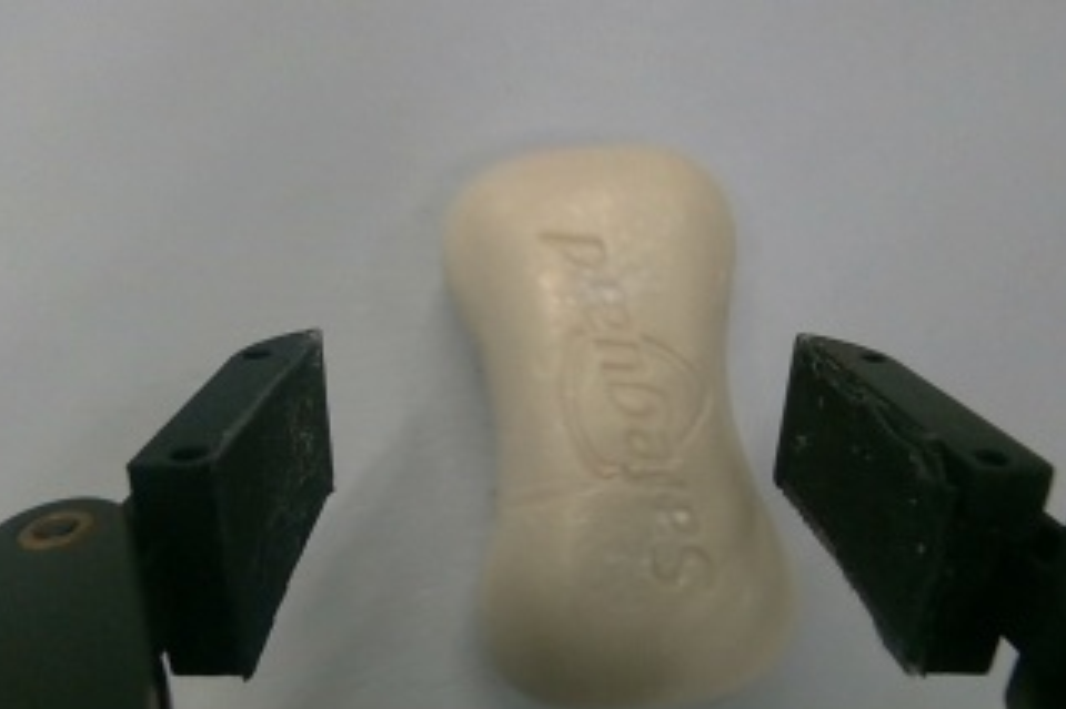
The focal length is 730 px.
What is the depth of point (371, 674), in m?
0.133
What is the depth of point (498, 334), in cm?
11.6
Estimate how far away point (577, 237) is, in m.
0.113
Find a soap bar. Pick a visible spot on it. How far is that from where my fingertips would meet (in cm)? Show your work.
Where the fingertips would meet: pixel (541, 368), depth ≈ 10.8 cm
Soap bar: pixel (634, 580), depth ≈ 10.6 cm
Forward = object depth − fingertip depth = 10.6 − 10.8 = -0.2 cm
Right of the fingertips ≈ 1.4 cm
Down from the fingertips ≈ 3.1 cm
Straight-line distance = √(forward² + right² + down²) = √((-0.2)² + 1.4² + 3.1²) = 3.4 cm
